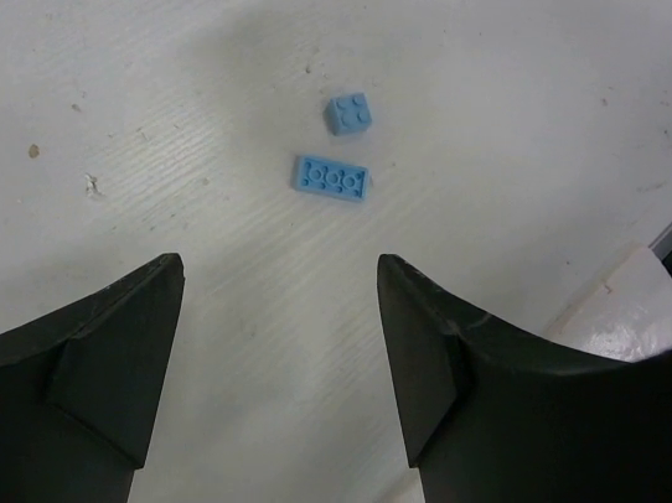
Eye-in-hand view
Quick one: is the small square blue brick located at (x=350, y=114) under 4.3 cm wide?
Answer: yes
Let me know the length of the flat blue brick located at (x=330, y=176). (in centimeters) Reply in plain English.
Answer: In the real world, the longest dimension of the flat blue brick located at (x=330, y=176) is about 3.4 cm.
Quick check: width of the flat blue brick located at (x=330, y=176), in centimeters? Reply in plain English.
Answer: The flat blue brick located at (x=330, y=176) measures 1.6 cm across.
